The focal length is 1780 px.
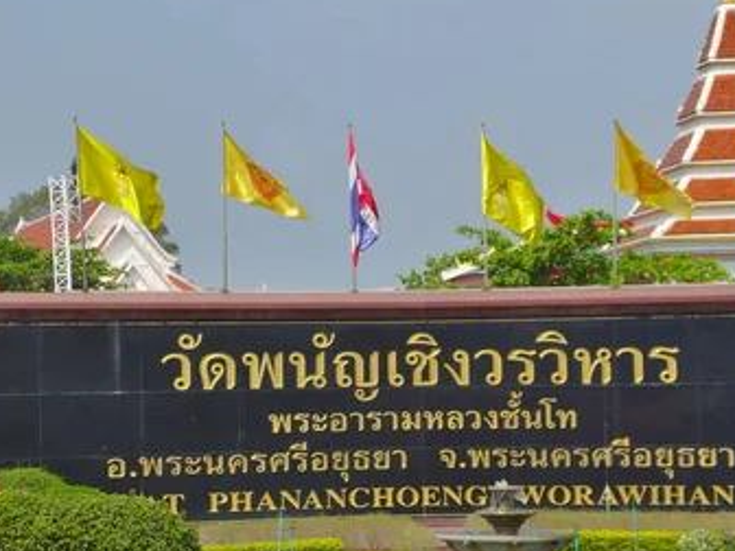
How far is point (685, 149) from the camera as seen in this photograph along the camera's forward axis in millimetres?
53831

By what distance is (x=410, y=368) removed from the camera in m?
22.7

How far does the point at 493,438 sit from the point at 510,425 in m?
0.28

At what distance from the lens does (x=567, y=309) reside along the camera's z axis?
74.5 feet

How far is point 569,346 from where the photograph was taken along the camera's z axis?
22670mm

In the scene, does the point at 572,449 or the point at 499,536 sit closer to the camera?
the point at 499,536

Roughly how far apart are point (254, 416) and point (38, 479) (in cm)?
309

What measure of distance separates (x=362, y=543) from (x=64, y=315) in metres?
4.68

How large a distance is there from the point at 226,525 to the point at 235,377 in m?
1.91

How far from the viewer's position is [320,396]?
22.6 m

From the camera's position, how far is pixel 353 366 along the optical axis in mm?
22651

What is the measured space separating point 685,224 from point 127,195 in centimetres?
3196

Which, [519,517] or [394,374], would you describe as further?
[394,374]

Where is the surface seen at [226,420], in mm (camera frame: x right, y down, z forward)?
(-1776, 1831, 22401)

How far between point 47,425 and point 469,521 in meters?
5.37

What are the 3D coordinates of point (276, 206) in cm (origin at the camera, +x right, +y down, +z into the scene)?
(-126, -95, 2480)

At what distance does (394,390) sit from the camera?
74.3ft

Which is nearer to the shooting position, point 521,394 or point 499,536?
point 499,536

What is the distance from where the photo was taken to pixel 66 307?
2216 cm

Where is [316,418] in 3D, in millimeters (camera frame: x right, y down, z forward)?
(-651, 1814, 22521)

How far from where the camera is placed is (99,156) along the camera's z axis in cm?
2364
